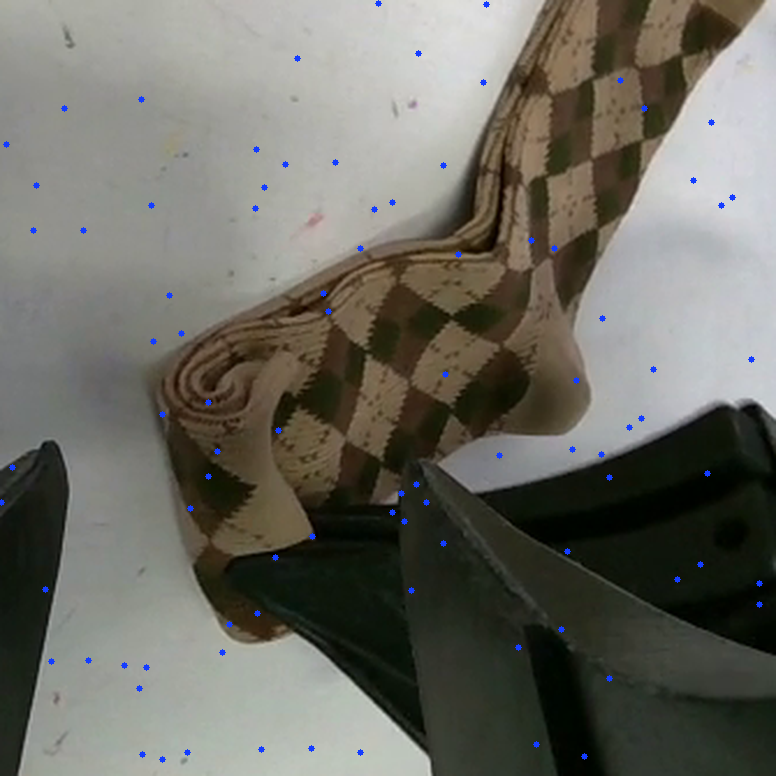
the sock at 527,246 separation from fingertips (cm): 14.8
